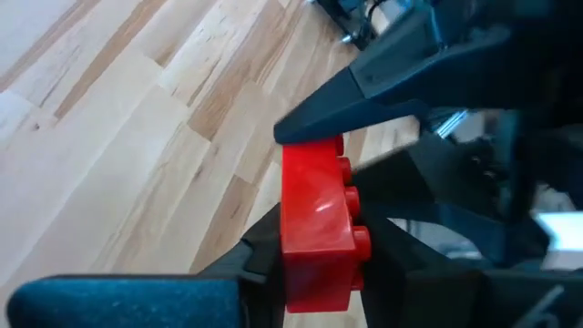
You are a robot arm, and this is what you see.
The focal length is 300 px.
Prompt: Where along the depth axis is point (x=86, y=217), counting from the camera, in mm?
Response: 266 millimetres

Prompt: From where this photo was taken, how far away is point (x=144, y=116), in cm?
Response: 31 centimetres

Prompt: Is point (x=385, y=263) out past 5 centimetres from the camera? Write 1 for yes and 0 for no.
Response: 1

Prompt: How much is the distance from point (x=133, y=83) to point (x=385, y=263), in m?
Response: 0.33 metres

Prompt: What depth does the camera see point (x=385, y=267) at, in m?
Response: 0.07 metres

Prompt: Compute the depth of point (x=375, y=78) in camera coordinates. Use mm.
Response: 110 millimetres

